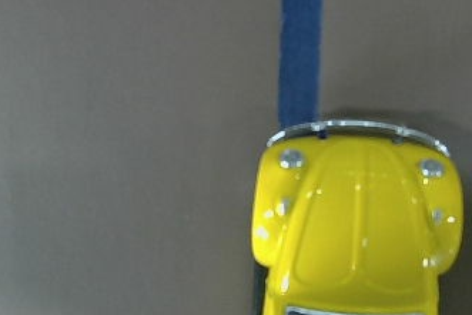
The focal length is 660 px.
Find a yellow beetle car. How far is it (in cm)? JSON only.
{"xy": [357, 225], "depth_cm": 14.2}
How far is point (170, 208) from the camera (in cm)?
17.0
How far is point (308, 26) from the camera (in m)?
0.162
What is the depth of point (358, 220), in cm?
14.2
